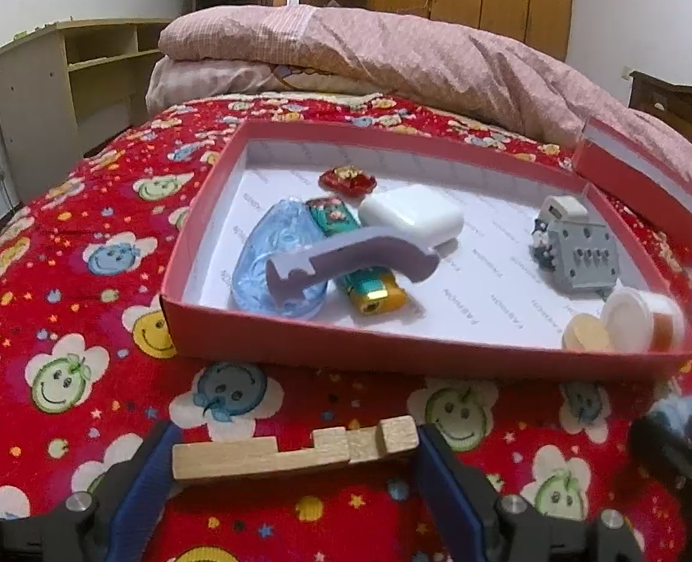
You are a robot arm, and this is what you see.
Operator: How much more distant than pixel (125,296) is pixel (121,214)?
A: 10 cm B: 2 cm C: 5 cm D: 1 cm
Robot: C
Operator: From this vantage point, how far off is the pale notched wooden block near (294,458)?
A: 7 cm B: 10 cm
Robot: B
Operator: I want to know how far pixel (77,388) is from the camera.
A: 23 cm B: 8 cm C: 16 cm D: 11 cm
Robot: D
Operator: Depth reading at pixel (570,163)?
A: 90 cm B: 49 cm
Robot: B
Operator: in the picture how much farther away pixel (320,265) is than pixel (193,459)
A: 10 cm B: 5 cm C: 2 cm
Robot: B
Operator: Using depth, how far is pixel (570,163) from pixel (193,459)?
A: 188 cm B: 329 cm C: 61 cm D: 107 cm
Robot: C
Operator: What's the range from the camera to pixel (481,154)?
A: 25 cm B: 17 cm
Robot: A
